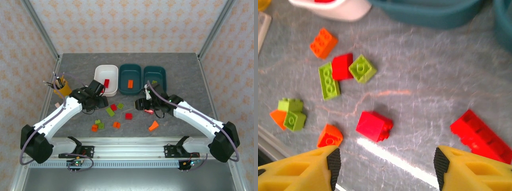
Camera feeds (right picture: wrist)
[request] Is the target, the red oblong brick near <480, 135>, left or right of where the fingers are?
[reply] right
